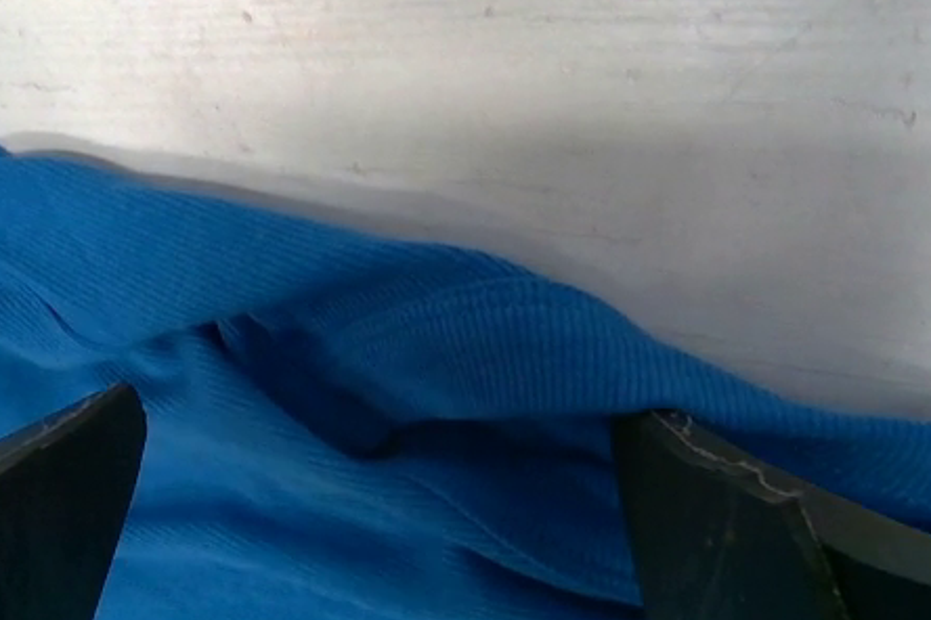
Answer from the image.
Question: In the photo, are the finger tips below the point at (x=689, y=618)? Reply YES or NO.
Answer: NO.

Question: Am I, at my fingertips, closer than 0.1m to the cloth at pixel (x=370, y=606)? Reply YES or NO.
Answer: YES.

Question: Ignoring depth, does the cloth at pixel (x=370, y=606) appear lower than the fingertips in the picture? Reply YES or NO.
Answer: YES.

